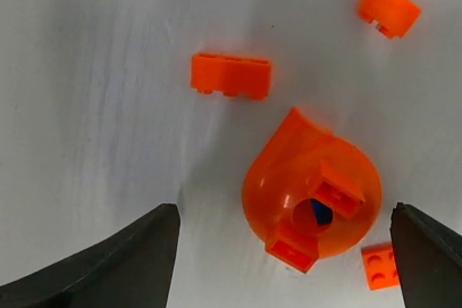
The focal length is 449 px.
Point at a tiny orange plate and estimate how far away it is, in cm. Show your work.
Location: (379, 265)
Endpoints: (375, 244), (384, 289)
Size in pixels = √((384 − 375)² + (289 − 244)²) = 46 px
True size ≈ 1.7 cm
Distance from the camera = focal length × true size / size in pixels = 449 × 1.7 / 46 = 16.6 cm
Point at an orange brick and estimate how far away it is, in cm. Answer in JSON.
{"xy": [231, 74], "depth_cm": 13.4}
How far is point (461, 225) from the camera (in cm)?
15.7
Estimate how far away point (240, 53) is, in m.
0.137
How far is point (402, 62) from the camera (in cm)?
13.7
